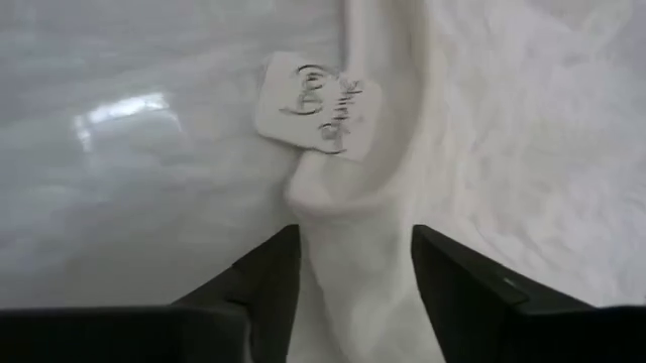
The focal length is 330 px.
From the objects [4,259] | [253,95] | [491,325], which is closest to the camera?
[491,325]

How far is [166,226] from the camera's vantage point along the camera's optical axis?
0.11 m

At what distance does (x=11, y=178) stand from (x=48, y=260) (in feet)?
0.08

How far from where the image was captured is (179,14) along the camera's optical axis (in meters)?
0.12

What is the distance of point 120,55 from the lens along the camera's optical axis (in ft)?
0.35

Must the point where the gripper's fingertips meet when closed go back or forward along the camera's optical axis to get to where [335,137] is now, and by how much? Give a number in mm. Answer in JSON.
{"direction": "forward", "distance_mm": 38}

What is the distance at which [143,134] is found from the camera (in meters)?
0.11

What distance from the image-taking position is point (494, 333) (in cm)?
6.3

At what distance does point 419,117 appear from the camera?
0.533ft

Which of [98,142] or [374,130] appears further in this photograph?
[374,130]

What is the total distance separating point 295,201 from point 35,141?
0.274ft

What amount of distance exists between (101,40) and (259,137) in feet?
0.20

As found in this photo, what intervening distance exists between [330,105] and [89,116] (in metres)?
0.09

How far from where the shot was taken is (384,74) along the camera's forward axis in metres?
0.16

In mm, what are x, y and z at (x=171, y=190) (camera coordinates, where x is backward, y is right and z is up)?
(-112, -53, -2)

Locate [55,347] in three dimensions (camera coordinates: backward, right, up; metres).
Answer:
(-0.036, -0.030, -0.018)

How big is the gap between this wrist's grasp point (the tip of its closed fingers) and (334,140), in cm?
5.4

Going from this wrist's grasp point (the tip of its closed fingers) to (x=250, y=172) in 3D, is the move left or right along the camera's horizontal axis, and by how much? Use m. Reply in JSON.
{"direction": "left", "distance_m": 0.039}

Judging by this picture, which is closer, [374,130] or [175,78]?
[175,78]

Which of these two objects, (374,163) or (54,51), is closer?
(54,51)

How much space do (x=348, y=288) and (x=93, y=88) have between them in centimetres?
11.8

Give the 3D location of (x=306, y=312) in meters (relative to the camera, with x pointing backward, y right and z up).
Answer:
(-0.134, -0.008, -0.052)

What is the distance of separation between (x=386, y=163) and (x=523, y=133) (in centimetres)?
12.1

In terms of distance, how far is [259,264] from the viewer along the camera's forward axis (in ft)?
0.25

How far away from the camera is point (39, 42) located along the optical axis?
0.10m

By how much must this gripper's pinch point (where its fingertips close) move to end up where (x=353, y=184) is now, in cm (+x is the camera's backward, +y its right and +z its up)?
(-3.8, 0.2, 2.0)

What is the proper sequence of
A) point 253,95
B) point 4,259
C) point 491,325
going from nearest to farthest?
point 491,325
point 4,259
point 253,95
